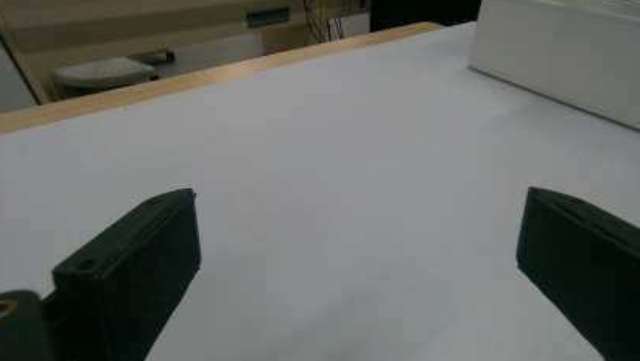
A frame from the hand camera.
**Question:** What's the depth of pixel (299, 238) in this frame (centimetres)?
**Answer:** 21.8cm

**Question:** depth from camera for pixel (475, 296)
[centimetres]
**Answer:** 18.8cm

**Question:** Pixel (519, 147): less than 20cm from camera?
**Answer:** Nope

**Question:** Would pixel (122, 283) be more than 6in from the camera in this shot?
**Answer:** Nope

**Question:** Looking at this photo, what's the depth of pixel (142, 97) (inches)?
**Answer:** 16.0in

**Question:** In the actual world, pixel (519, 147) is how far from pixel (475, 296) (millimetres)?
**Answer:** 179mm

